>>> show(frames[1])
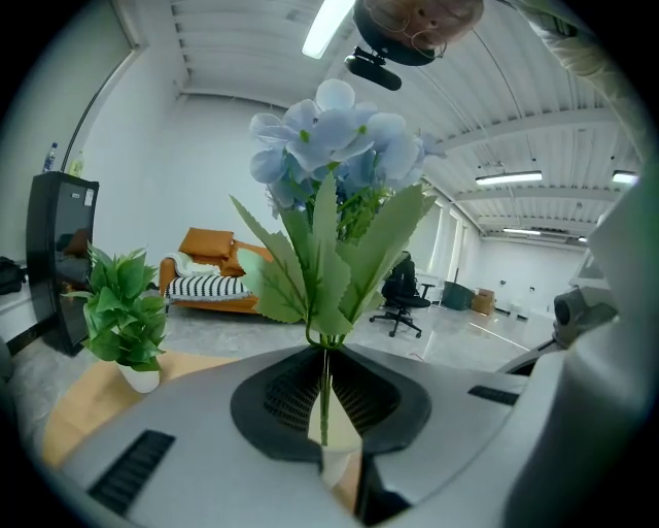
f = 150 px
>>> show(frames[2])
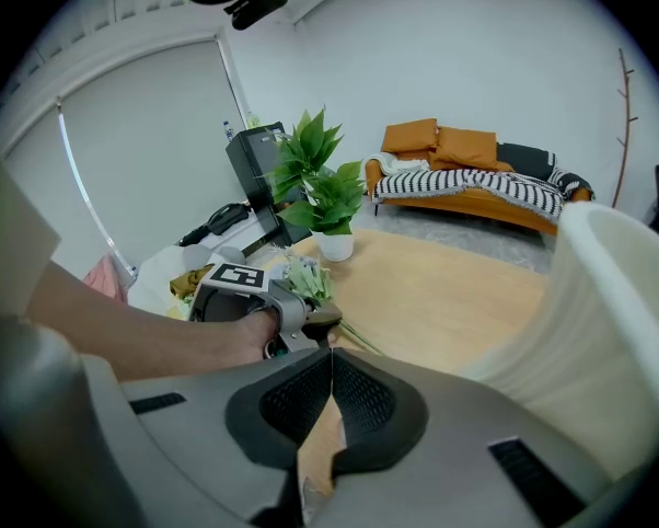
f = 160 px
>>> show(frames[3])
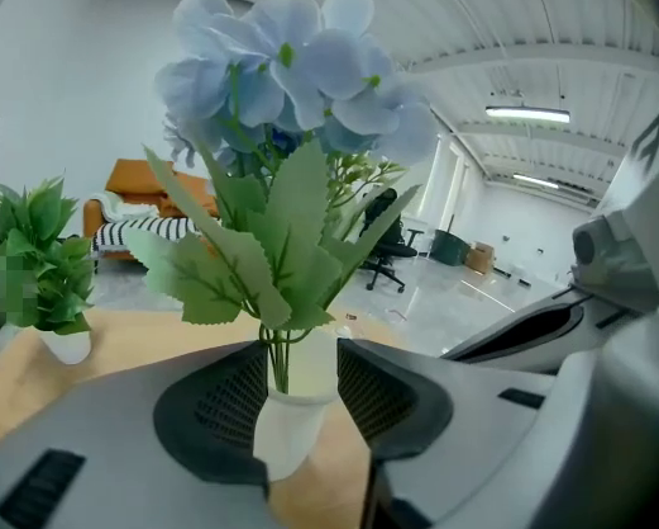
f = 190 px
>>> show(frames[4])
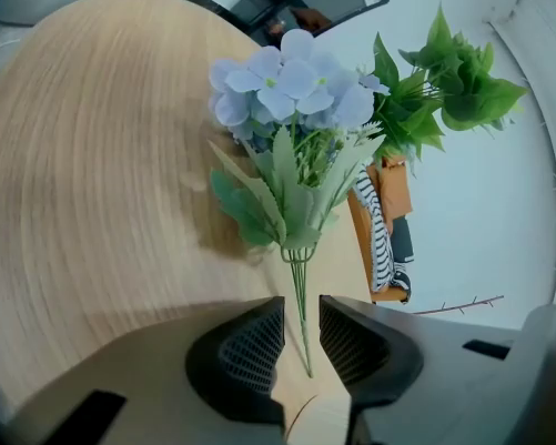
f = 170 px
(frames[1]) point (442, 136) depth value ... 5.4 feet
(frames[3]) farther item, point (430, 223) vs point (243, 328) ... point (430, 223)
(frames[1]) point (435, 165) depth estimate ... 7.7 feet
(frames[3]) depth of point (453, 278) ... 10.0 feet
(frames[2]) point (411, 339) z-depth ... 0.7 feet
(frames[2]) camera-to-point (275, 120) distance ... 4.7 feet
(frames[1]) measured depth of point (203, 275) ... 4.2 feet
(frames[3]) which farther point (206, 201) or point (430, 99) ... point (430, 99)
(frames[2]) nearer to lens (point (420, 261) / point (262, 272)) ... point (262, 272)
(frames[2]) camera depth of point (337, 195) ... 1.1 feet
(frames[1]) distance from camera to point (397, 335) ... 5.5 feet
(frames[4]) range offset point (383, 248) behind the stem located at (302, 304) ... 3.6 feet
